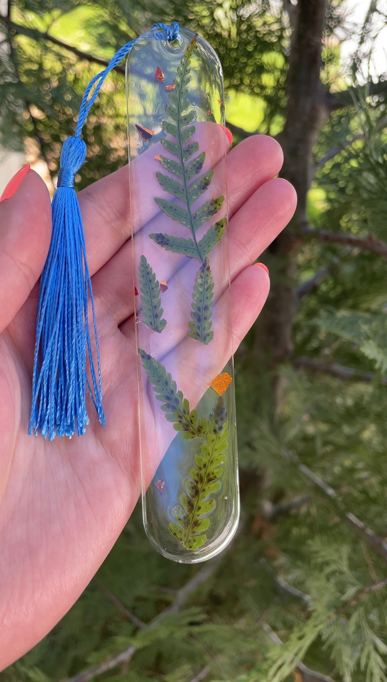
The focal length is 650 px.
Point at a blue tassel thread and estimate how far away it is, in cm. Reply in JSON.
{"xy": [72, 291], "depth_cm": 17.6}
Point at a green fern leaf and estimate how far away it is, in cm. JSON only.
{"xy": [202, 483], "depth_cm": 17.6}
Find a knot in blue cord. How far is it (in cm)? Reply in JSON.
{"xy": [71, 160], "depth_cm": 17.6}
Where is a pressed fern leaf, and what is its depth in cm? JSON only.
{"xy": [185, 173], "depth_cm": 18.6}
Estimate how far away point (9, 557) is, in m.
0.158
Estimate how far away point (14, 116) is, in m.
0.188
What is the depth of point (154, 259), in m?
0.186
